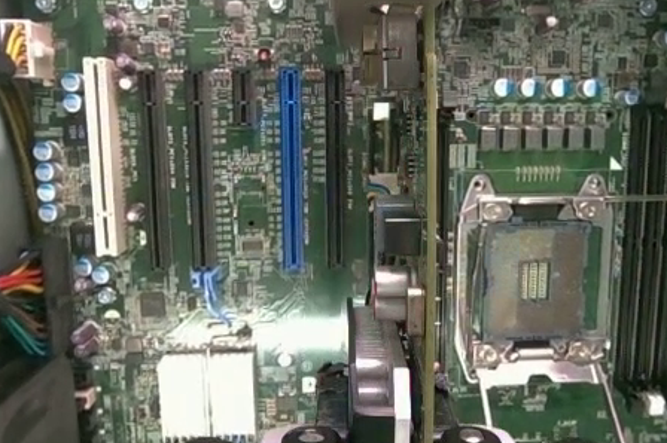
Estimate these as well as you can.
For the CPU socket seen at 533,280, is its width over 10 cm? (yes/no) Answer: No.
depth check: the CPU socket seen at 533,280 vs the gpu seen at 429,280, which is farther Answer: CPU socket
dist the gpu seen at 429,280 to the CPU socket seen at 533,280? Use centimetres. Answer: 17.5
